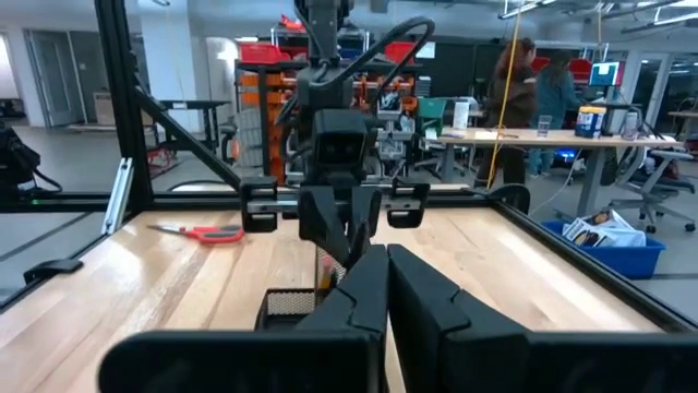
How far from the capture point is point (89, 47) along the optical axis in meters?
4.134

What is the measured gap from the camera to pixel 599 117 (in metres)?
2.446

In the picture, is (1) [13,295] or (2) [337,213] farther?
(1) [13,295]

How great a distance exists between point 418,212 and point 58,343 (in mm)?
380

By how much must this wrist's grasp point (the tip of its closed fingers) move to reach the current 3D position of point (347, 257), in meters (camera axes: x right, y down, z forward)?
(-0.013, 0.028, 0.168)

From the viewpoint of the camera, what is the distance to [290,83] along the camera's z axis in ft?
8.050

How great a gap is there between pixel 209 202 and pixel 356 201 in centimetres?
47.6

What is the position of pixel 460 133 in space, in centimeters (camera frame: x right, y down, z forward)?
(77.2, -44.6, 247.0)

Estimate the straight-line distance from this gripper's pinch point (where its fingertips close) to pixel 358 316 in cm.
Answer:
4.8

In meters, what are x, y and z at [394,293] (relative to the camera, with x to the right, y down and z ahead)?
(0.011, 0.023, 0.086)

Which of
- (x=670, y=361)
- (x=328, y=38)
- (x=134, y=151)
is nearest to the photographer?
(x=670, y=361)

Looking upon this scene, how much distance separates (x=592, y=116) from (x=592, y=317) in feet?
8.563

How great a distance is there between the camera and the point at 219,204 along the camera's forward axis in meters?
0.703

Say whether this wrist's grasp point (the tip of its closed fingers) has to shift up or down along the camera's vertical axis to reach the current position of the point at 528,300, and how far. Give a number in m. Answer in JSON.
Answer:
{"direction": "down", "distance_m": 0.107}

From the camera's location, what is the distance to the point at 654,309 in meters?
0.394

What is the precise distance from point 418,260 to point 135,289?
45.6 cm

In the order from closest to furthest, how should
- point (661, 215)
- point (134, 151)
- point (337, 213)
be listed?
point (337, 213) < point (134, 151) < point (661, 215)

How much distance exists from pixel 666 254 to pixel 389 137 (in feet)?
6.256

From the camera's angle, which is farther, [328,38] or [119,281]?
[119,281]

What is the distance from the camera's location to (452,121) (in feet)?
8.867

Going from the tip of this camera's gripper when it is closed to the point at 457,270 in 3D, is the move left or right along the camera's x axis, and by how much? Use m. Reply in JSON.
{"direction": "right", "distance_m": 0.140}

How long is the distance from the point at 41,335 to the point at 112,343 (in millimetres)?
77

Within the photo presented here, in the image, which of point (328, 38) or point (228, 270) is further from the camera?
point (228, 270)

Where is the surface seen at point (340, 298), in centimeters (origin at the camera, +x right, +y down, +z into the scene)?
(-0.2, 2.0, 7.0)

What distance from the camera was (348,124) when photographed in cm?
32.2

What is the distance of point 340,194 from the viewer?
1.086ft

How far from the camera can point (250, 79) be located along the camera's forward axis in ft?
8.149
